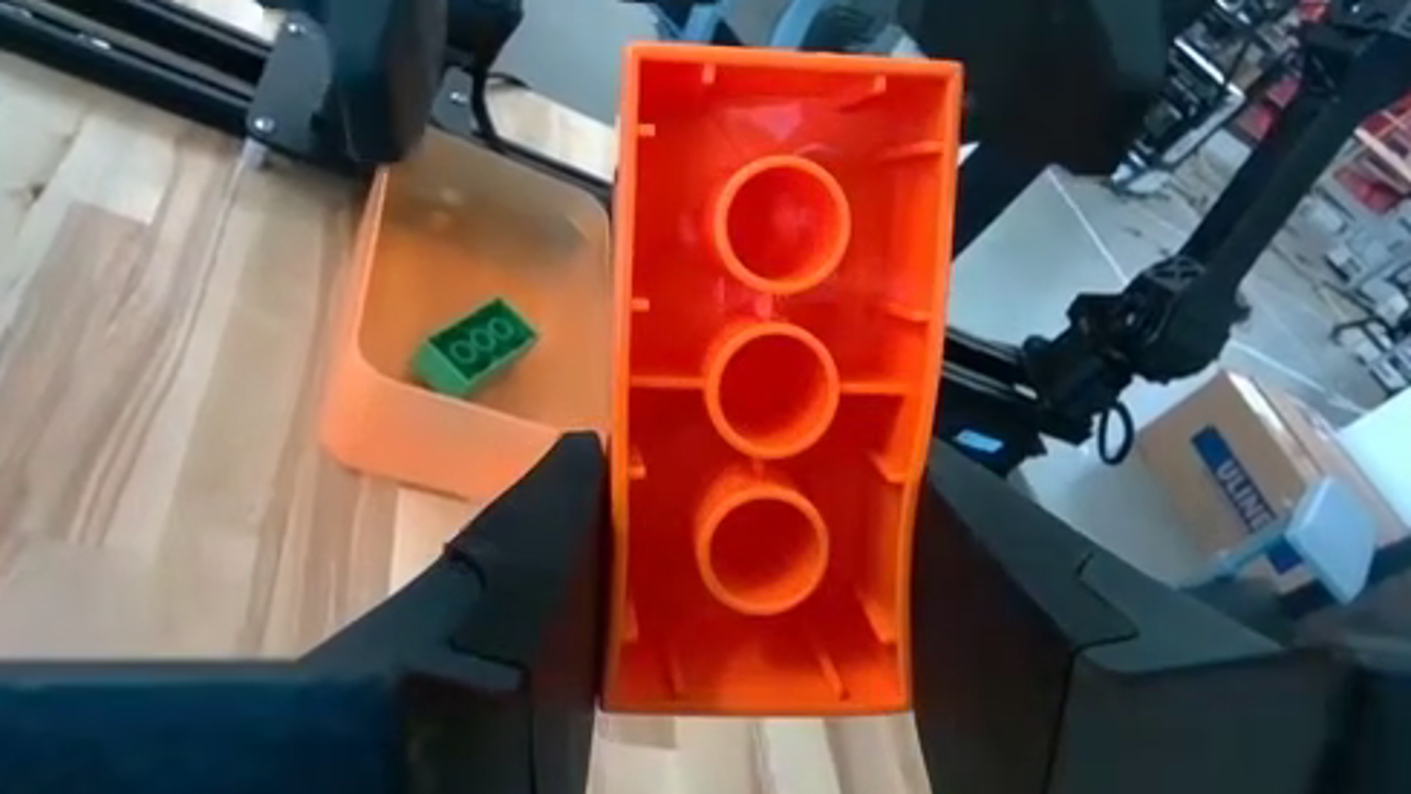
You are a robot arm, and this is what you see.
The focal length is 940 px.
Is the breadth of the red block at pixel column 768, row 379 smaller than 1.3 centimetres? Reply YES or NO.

NO

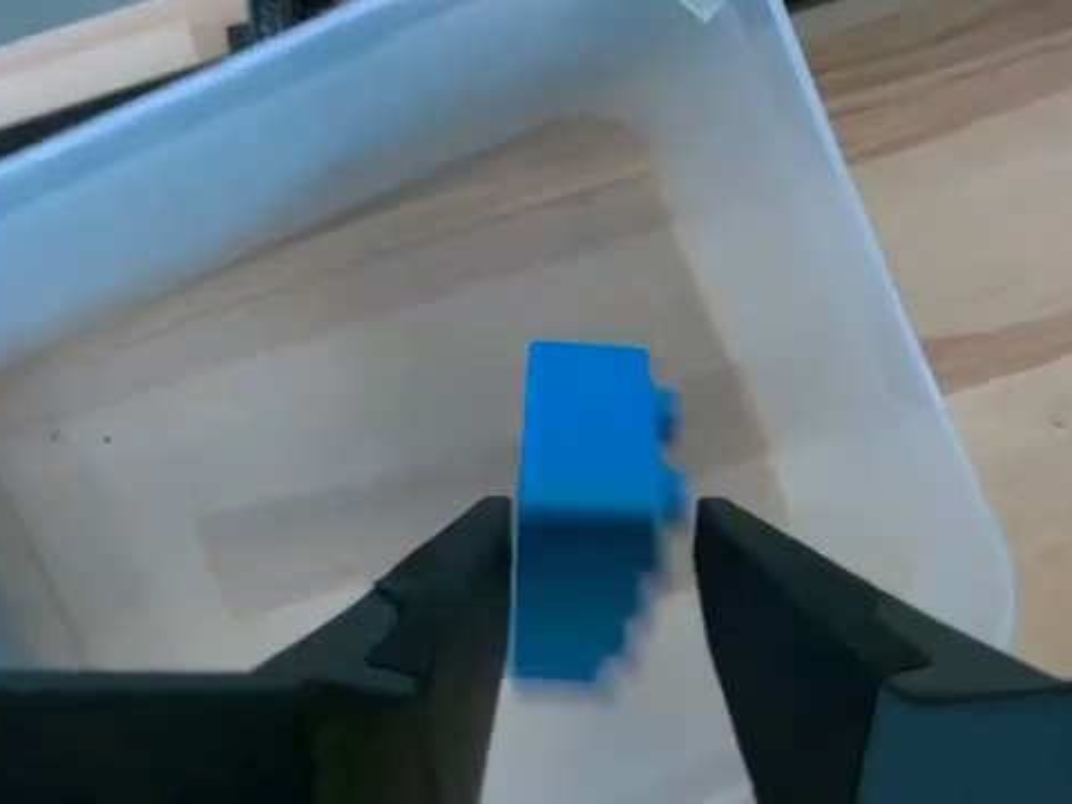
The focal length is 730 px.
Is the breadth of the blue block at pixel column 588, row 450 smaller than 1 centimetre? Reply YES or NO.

NO

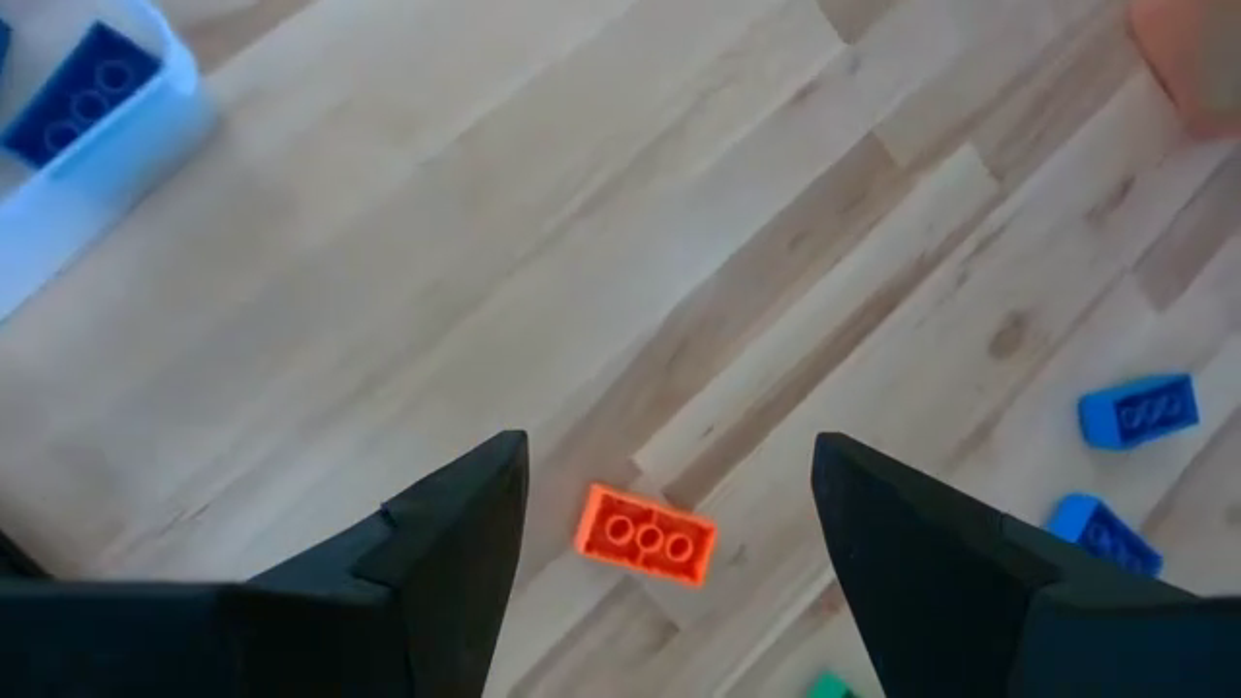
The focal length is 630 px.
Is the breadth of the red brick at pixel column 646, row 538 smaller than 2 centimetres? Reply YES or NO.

NO

